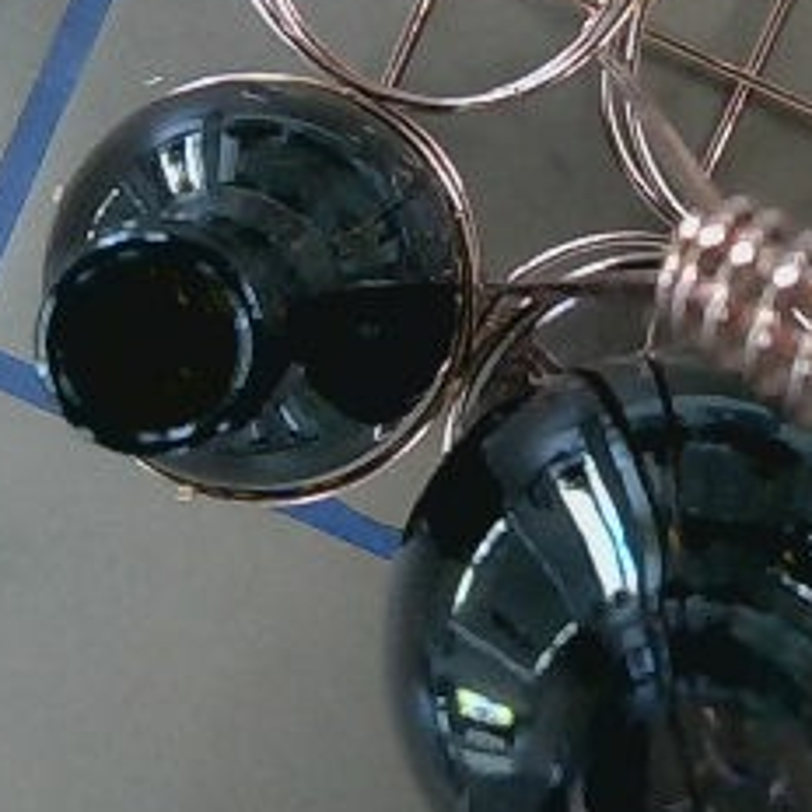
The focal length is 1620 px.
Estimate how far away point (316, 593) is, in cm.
44.9
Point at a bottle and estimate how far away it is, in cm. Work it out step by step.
Pixel: (285, 187)
Edges: (59, 203), (453, 367)
Size in pixels = sqrt((453 - 59)^2 + (367 - 203)^2) = 427 px
Physical size ≈ 7.3 cm
Depth = focal length * physical size / size in pixels = 1620 * 7.3 / 427 = 27.7 cm
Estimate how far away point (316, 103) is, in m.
0.281
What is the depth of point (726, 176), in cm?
44.1
